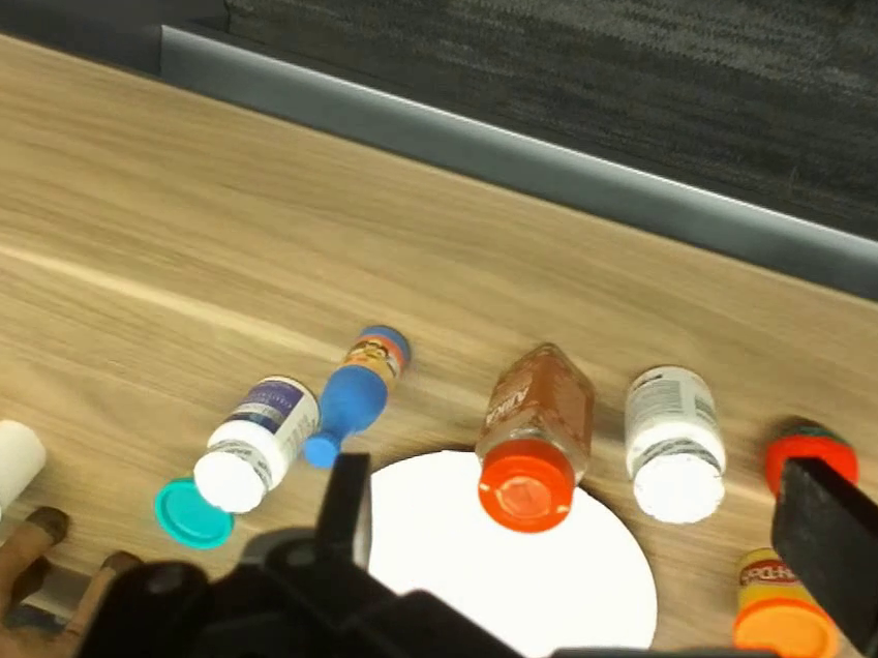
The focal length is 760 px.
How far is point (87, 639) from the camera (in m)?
0.096
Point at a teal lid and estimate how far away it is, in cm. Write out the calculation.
Location: (193, 520)
Endpoints: (161, 489), (221, 543)
Span in pixels = sqrt((221 - 161)^2 + (543 - 489)^2) = 81 px
Actual span: about 5.0 cm
Depth = focal length * actual span / span in pixels = 760 * 5.0 / 81 = 46.9 cm
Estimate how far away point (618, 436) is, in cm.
43.7
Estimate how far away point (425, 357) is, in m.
0.442
